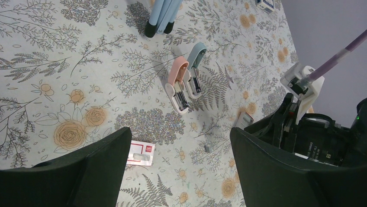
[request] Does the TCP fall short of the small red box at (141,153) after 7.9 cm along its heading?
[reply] no
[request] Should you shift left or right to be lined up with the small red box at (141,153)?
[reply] Left, I think.
